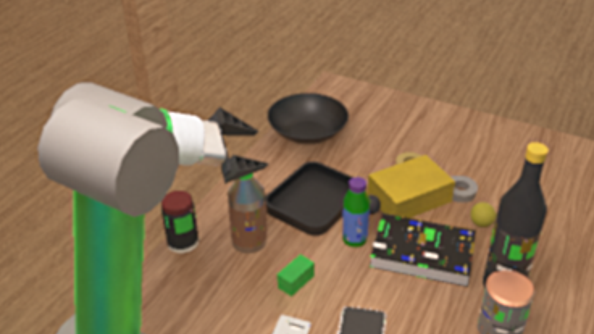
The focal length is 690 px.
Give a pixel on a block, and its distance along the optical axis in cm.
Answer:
[296,275], 119.5 cm

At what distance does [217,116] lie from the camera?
101.4cm

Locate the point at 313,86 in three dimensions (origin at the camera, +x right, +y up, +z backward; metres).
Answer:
(0.045, 0.207, -1.752)

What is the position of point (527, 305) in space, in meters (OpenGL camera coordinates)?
(0.355, -0.213, -1.051)

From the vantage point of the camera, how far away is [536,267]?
1251 millimetres

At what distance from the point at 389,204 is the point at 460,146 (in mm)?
307

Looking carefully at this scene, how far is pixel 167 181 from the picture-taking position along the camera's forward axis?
76.2 cm

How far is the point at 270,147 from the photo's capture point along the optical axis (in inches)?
60.94

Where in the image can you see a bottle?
[247, 215]

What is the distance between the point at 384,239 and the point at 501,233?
23.2 cm

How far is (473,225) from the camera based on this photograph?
4.398 ft

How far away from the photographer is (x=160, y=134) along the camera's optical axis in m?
0.724

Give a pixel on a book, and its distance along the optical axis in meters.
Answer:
(423, 249), 1.253 meters

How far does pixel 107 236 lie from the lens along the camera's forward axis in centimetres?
75.1

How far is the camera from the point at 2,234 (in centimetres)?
256.3
